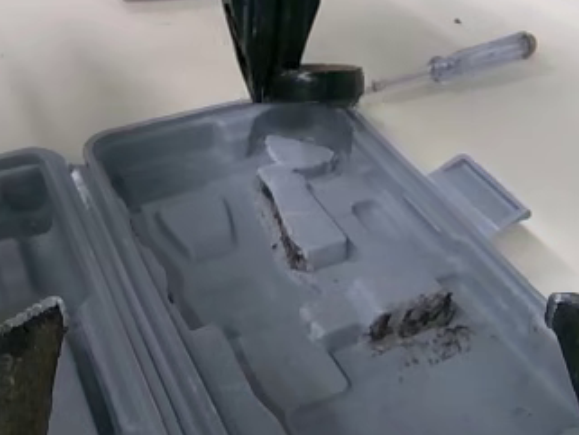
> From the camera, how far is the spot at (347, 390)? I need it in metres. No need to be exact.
0.21
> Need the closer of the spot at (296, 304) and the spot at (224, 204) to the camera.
spot at (296, 304)
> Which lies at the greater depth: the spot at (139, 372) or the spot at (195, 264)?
spot at (195, 264)
